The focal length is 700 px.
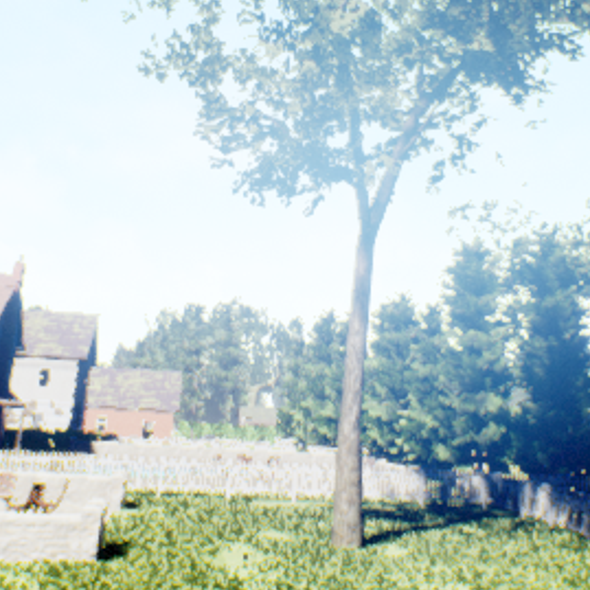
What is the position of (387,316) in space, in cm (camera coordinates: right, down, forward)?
(662, 113, 5179)

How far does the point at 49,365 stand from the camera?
6077 centimetres

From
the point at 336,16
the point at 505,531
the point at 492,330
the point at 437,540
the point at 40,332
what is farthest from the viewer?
the point at 40,332

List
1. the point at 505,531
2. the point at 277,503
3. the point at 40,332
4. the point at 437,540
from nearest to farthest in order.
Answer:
1. the point at 437,540
2. the point at 505,531
3. the point at 277,503
4. the point at 40,332

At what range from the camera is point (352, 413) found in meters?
20.1

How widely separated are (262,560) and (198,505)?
964cm

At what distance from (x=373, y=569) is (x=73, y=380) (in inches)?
1912

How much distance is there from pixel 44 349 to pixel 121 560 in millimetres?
48466

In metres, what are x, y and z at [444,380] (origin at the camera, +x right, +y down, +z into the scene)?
(8.64, 4.53, 42.48)

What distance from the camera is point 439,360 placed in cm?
4573

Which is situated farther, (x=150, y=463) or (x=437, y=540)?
(x=150, y=463)

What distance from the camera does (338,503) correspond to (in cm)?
1984

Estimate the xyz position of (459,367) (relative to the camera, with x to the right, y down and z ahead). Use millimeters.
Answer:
(9275, 3679, 41215)

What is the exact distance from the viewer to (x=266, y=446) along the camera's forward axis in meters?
57.7

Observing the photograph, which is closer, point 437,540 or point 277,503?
point 437,540

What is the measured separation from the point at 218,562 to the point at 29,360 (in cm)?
4836

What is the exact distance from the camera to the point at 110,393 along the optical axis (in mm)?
81977

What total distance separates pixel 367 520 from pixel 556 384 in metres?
13.9

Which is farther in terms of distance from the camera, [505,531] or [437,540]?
[505,531]

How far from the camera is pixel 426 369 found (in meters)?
46.0

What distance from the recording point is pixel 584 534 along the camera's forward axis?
78.7 ft

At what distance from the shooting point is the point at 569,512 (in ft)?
82.6

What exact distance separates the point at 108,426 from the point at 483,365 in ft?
167
